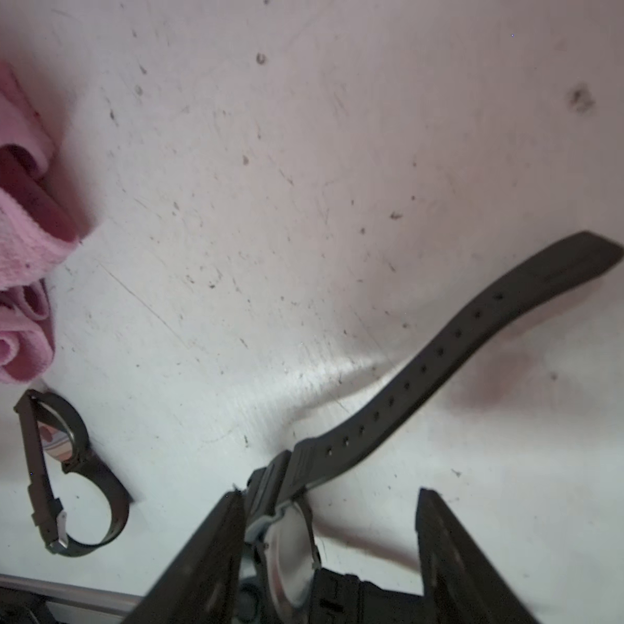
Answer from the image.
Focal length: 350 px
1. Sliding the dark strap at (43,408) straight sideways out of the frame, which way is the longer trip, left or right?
Right
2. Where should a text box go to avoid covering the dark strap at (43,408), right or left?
Right
